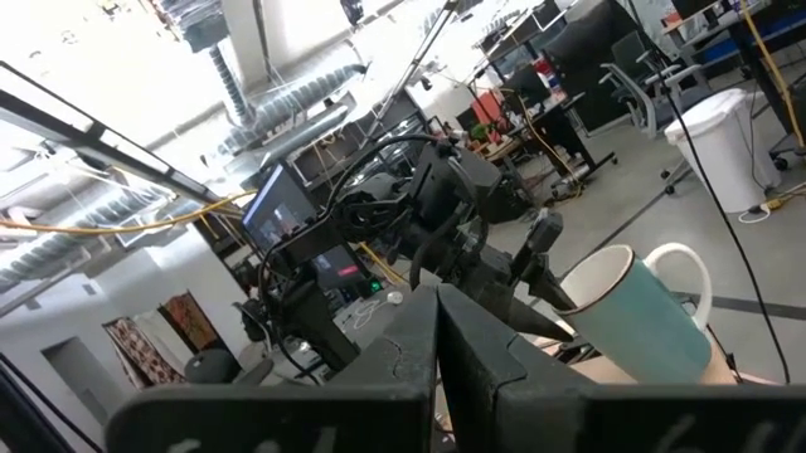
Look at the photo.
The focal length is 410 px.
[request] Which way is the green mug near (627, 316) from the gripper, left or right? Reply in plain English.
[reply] To bring the tool in line with the green mug near (627, 316), nudge it right.
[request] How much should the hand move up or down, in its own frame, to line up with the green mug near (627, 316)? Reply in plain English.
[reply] The TCP, moving up or down in gripper coordinates to center on the green mug near (627, 316), needs to go 145 mm down.
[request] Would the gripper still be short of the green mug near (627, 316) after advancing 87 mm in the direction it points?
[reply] yes
